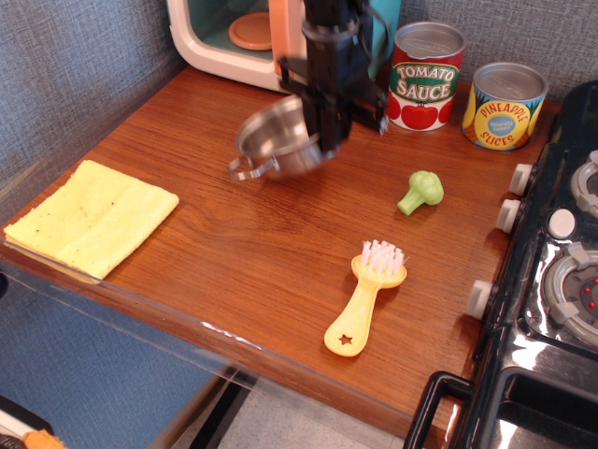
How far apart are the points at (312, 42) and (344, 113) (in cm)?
5.8
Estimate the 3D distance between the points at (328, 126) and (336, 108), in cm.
2.0
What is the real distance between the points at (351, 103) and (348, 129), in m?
0.036
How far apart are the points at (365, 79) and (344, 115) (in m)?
0.031
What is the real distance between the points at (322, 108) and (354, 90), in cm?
4.3
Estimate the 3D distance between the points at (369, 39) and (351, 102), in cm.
4.7
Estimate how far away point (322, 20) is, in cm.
38.4
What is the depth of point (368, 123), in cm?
42.5
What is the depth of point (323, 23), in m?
0.386
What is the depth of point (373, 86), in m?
0.419
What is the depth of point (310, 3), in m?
0.379
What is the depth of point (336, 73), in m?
0.408
